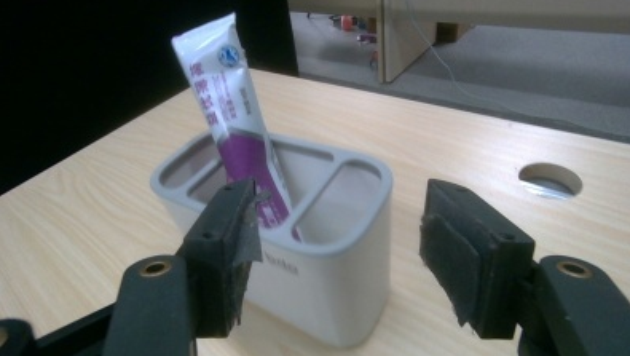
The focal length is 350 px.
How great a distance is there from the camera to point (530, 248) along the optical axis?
69mm

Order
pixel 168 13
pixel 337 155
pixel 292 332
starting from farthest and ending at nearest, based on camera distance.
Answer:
pixel 168 13 > pixel 292 332 > pixel 337 155

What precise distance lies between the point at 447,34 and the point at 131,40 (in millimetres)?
1792

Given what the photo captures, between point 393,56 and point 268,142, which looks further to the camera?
point 393,56

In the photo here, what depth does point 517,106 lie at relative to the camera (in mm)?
1483

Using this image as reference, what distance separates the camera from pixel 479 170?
34.7cm

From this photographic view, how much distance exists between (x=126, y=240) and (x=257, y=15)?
1.162m

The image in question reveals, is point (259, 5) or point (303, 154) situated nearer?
point (303, 154)

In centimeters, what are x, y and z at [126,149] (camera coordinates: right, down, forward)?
(-26.4, -4.0, 48.0)

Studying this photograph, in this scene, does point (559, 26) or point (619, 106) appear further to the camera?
point (619, 106)

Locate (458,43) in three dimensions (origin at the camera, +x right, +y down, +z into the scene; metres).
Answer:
(0.828, -0.774, 2.012)

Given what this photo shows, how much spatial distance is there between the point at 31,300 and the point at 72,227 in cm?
8.8

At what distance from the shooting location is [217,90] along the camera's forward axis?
0.209 meters

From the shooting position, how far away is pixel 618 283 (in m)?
0.243

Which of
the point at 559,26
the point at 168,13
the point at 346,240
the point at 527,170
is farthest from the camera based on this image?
the point at 559,26

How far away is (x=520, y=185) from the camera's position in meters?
0.323

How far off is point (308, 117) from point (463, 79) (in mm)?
1505

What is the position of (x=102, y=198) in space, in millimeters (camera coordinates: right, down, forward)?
(-251, 25, 403)

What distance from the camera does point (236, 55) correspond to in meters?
0.207

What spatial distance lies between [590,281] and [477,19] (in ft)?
5.307

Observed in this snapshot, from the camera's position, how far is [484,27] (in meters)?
2.133

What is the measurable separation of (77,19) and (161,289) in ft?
2.803

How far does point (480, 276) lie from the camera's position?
2.91 inches
